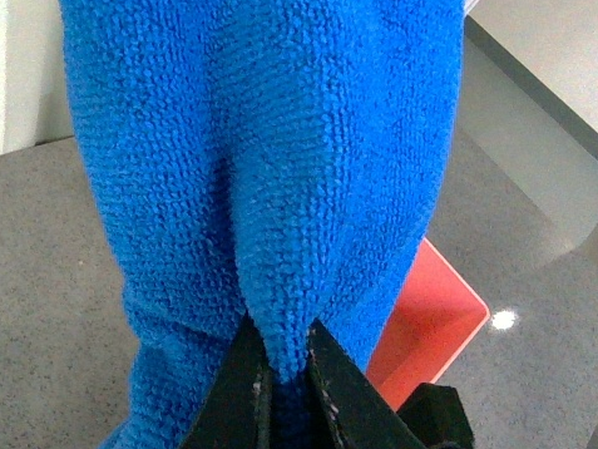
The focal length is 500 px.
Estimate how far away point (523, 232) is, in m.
0.881
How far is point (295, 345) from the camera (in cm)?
8.4
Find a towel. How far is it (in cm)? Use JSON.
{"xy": [262, 60], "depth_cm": 9.5}
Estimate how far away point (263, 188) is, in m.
0.093
